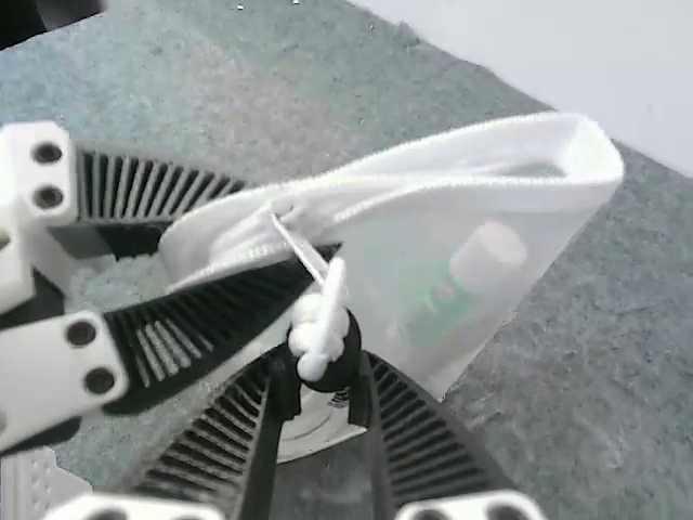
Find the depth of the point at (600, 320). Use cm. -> Roughly 32.6cm from the viewpoint.
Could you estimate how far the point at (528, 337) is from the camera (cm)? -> 31.9cm or so.
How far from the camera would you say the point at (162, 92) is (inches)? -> It's 18.6in away.
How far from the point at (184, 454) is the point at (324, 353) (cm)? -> Just about 3.9cm.
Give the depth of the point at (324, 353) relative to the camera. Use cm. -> That's 11.4cm.
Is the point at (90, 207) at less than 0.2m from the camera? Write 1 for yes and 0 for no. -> 1
